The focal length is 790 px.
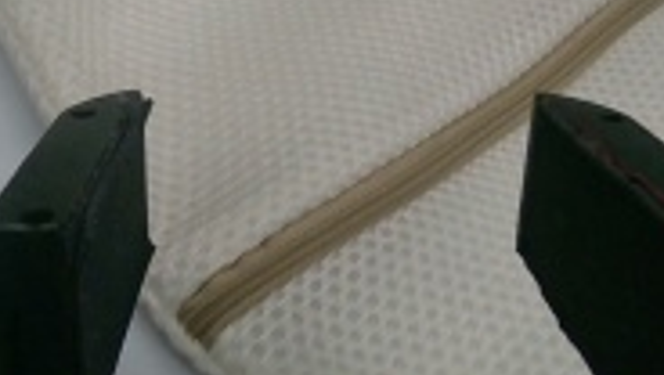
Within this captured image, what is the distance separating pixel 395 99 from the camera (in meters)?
0.21

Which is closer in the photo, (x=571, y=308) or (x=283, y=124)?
(x=571, y=308)

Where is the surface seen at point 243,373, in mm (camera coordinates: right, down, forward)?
(-19, 38, 167)

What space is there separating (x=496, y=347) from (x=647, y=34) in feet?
0.44

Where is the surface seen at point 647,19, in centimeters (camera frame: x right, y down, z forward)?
(10.4, -5.6, 26.5)

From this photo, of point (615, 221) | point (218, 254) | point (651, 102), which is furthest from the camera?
point (651, 102)

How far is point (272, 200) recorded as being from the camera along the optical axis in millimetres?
186

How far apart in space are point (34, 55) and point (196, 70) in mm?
42

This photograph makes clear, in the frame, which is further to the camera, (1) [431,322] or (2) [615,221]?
(1) [431,322]

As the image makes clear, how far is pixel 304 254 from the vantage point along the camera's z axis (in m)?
0.18

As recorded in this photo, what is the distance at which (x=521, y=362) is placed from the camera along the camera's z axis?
7.11 inches

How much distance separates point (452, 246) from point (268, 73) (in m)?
0.07

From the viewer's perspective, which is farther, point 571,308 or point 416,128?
point 416,128

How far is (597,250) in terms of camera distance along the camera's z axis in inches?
3.52

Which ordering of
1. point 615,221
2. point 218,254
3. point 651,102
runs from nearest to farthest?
point 615,221 < point 218,254 < point 651,102

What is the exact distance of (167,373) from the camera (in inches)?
6.59

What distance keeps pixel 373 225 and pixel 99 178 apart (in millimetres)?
116

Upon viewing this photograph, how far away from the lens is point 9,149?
183mm

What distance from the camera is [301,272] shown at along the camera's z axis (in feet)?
0.59

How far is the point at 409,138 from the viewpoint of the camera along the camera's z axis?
0.21 m

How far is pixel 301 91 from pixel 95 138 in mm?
124

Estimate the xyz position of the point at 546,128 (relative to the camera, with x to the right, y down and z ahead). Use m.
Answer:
(0.026, -0.008, 0.098)

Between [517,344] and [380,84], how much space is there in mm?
75
